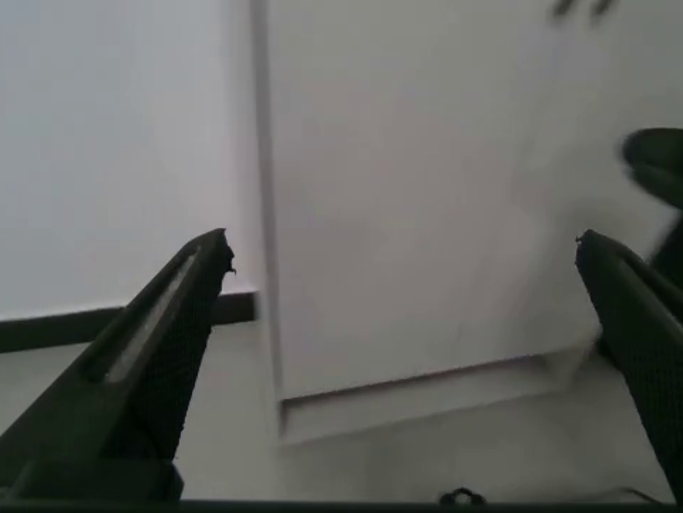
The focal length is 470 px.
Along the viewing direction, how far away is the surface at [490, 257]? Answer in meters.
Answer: 0.468m
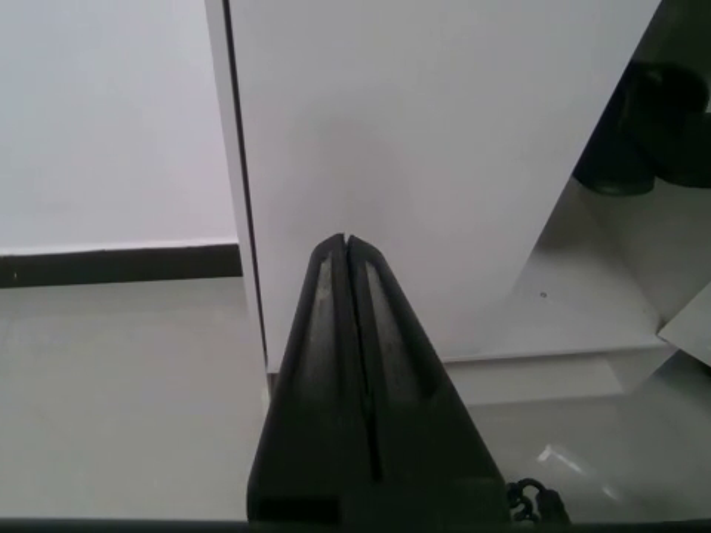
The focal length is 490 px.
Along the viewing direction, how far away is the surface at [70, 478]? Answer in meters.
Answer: 0.486m
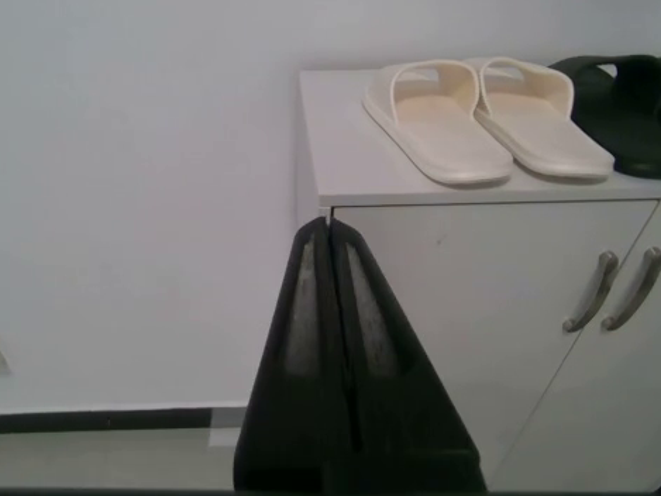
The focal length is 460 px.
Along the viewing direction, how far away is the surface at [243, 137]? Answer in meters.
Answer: 0.521m
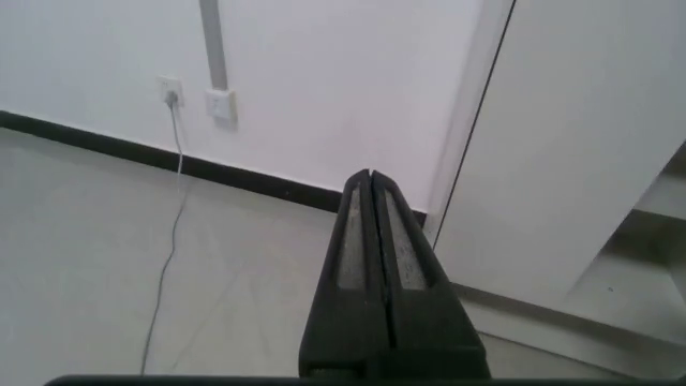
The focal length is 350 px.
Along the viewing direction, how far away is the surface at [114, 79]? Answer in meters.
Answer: 0.834m
